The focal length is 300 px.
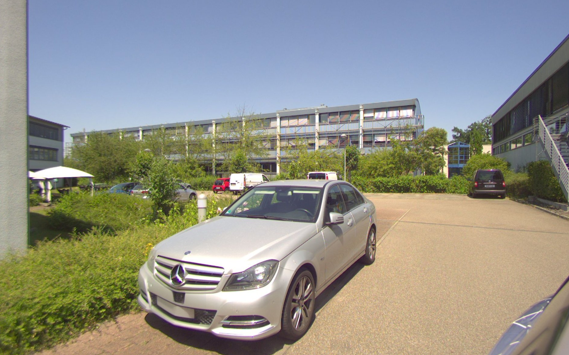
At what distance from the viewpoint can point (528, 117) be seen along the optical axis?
2738 centimetres

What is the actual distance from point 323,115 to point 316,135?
7.64m

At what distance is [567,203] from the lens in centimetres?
1212

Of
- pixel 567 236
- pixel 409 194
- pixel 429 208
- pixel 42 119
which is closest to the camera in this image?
pixel 567 236

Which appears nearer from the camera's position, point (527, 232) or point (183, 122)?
point (527, 232)

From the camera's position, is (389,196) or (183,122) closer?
(389,196)

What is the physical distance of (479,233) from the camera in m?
7.87

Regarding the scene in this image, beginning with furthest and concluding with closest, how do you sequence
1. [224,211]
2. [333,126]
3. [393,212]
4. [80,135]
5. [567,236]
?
[80,135] → [333,126] → [393,212] → [567,236] → [224,211]

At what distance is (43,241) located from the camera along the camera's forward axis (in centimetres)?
1352

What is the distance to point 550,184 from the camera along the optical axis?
14.3 meters

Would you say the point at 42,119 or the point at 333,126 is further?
the point at 42,119

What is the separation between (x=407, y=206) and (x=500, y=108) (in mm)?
32710

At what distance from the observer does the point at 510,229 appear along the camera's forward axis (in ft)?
27.4

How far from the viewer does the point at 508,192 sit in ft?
61.7

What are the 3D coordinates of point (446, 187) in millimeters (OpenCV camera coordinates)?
(12919, 793, 24182)

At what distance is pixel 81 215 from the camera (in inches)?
612

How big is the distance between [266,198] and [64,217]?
15.4m

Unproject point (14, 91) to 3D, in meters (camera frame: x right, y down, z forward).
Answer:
(-5.34, -1.64, 5.87)

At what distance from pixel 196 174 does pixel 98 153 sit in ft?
52.8

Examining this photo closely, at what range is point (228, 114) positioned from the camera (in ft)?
127

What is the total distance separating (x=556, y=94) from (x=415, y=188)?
35.7 feet

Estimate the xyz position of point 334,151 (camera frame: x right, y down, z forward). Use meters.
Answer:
(5.47, -2.73, 32.79)

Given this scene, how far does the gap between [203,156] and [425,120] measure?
32.0 metres
